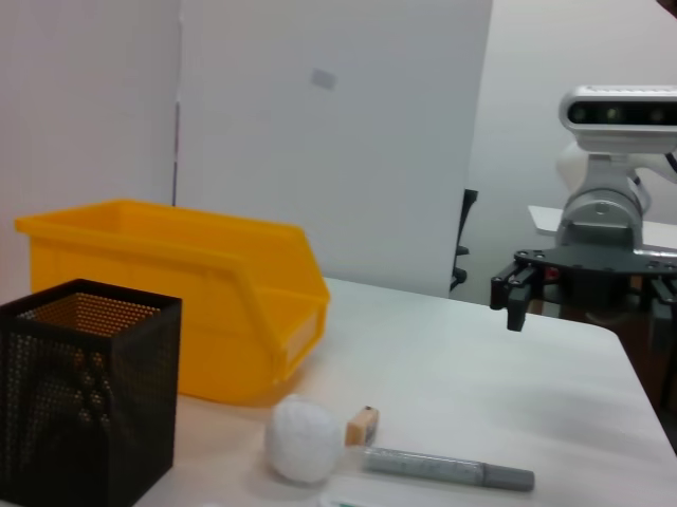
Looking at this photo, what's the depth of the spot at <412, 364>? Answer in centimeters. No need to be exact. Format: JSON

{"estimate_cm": 61}

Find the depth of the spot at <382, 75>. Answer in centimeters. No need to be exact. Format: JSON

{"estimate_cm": 83}

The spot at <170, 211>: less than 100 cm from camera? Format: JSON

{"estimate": true}

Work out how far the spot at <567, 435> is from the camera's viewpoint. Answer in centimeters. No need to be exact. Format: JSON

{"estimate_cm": 50}

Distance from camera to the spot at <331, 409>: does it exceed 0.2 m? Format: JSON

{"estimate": true}

